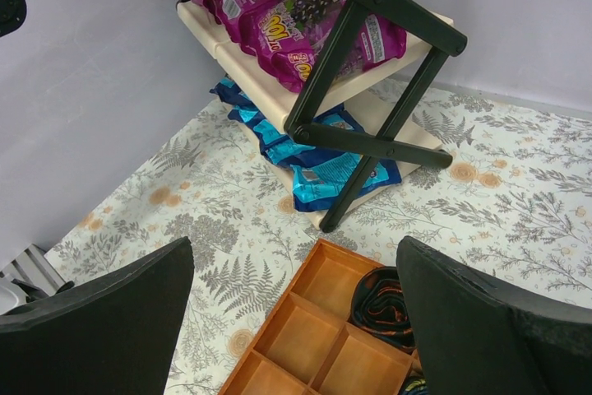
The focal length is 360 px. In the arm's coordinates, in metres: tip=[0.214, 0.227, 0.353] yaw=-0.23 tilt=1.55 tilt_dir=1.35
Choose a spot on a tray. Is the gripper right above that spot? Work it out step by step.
Tray: at (311, 355)
Spot straight below the gripper: below the picture
Error right in the picture ≈ -0.072 m
Error up in the picture ≈ 0.051 m
Picture right, in the arm's axes = (cos(yaw), sin(yaw)) = (cos(-0.23), sin(-0.23)) = (0.974, -0.228)
Picture up, in the arm's axes = (-sin(yaw), cos(yaw)) = (0.228, 0.974)
Move = error right * picture right + error up * picture up = -0.072 * (0.974, -0.228) + 0.051 * (0.228, 0.974) = (-0.058, 0.066) m
Goal = tip + move = (0.214, 0.227) + (-0.058, 0.066) = (0.156, 0.293) m
Length of the move = sqrt((-0.058)^2 + 0.066^2) = 0.088 m
Lined up (within 0.02 m)? 0.088 >= 0.02, so no
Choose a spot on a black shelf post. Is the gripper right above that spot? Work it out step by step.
Black shelf post: at (378, 147)
Spot straight below the gripper: below the picture
Error right in the picture ≈ 0.053 m
Error up in the picture ≈ 0.267 m
Picture right, in the arm's axes = (cos(yaw), sin(yaw)) = (cos(-0.23), sin(-0.23)) = (0.974, -0.228)
Picture up, in the arm's axes = (-sin(yaw), cos(yaw)) = (0.228, 0.974)
Move = error right * picture right + error up * picture up = 0.053 * (0.974, -0.228) + 0.267 * (0.228, 0.974) = (0.112, 0.248) m
Goal = tip + move = (0.214, 0.227) + (0.112, 0.248) = (0.326, 0.475) m
Length of the move = sqrt(0.112^2 + 0.248^2) = 0.272 m
Lined up (within 0.02 m)? 0.272 >= 0.02, so no
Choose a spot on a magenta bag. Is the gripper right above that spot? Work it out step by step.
Magenta bag: at (286, 26)
Spot straight below the gripper: below the picture
Error right in the picture ≈ -0.027 m
Error up in the picture ≈ 0.324 m
Picture right, in the arm's axes = (cos(yaw), sin(yaw)) = (cos(-0.23), sin(-0.23)) = (0.974, -0.228)
Picture up, in the arm's axes = (-sin(yaw), cos(yaw)) = (0.228, 0.974)
Move = error right * picture right + error up * picture up = -0.027 * (0.974, -0.228) + 0.324 * (0.228, 0.974) = (0.048, 0.322) m
Goal = tip + move = (0.214, 0.227) + (0.048, 0.322) = (0.262, 0.549) m
Length of the move = sqrt(0.048^2 + 0.322^2) = 0.326 m
Lined up (within 0.02 m)? 0.326 >= 0.02, so no
